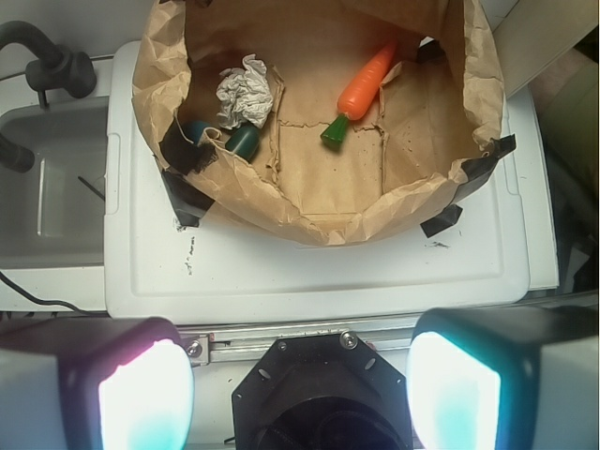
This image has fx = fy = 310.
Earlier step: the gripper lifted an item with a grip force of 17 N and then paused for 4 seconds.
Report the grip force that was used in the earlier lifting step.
17 N
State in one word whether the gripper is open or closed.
Open
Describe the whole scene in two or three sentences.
An open brown paper bag, held with pieces of black tape, sits on a white surface and contains an orange toy carrot with a green top, a crumpled piece of paper and a dark green-blue object. A grey sink with a dark faucet is to the left. Two gripper fingers with brightly glowing pads show at the bottom of the view.
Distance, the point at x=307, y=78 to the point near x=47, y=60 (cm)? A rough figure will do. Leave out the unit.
26
